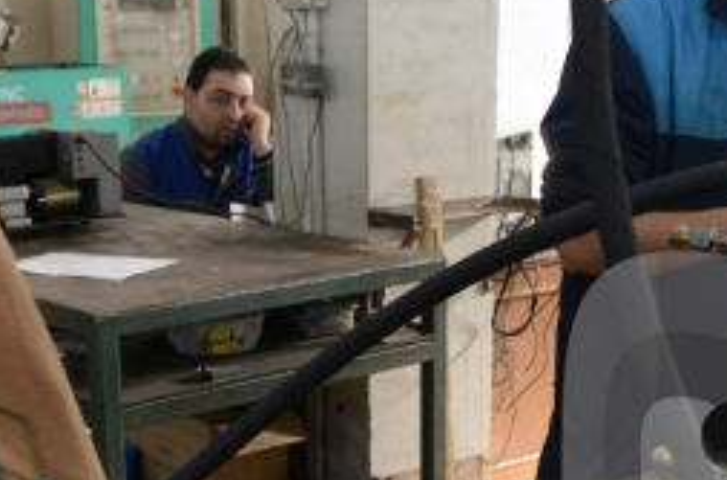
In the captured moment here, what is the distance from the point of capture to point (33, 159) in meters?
2.54

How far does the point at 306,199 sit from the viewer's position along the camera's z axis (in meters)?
2.79

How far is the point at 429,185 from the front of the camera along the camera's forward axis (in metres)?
2.68

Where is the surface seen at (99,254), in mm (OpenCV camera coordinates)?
(-458, 25, 2357)

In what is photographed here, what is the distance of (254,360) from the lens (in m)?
2.19

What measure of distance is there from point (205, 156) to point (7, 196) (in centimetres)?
83

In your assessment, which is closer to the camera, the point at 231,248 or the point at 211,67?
the point at 231,248

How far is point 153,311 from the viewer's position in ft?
6.35

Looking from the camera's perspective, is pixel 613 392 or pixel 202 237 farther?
pixel 202 237

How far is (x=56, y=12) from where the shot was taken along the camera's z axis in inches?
149

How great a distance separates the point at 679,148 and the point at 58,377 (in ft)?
2.06

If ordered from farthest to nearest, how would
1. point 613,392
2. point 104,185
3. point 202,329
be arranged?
point 104,185 > point 202,329 > point 613,392

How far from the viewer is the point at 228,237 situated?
257 cm

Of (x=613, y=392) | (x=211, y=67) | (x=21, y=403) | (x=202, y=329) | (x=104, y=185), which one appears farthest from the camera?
(x=211, y=67)

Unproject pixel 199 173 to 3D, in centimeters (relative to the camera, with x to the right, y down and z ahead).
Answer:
(-39, -16, 322)

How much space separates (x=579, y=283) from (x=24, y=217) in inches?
53.6

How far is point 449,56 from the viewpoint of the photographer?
269 cm

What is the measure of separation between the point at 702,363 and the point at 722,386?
0.08 ft

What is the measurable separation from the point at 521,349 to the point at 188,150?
1.00 meters

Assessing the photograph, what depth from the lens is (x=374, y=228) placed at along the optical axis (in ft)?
8.79

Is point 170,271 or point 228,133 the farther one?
point 228,133

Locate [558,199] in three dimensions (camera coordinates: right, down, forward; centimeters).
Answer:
(18, -4, 126)

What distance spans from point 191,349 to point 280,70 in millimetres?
782
